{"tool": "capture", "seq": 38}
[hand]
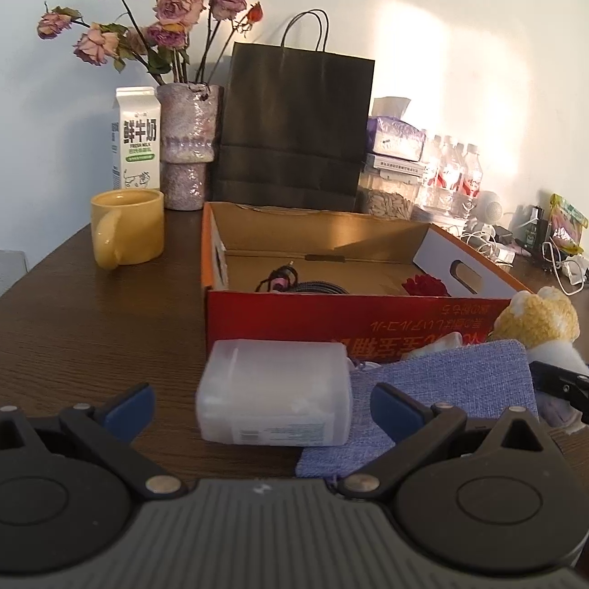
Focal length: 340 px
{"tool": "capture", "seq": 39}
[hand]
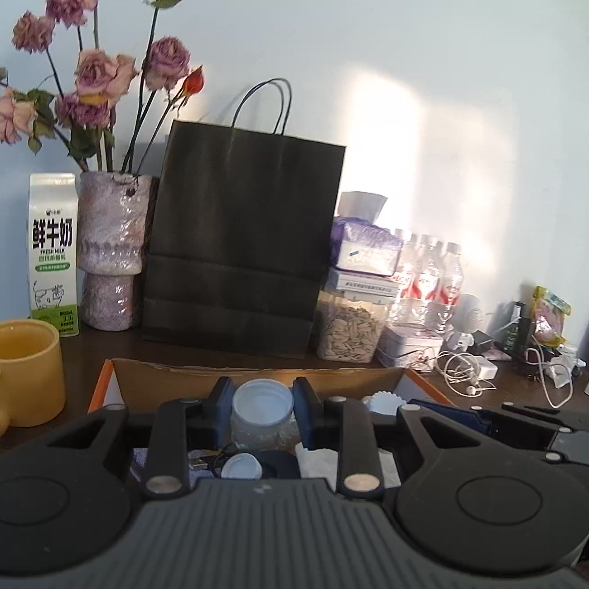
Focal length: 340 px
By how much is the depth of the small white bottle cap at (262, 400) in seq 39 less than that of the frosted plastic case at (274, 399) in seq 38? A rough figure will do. 44 millimeters
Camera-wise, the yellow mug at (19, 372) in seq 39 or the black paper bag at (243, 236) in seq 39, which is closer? The yellow mug
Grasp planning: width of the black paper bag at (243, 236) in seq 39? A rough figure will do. Roughly 256 millimeters
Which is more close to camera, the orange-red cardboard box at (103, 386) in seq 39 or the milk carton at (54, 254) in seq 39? The orange-red cardboard box
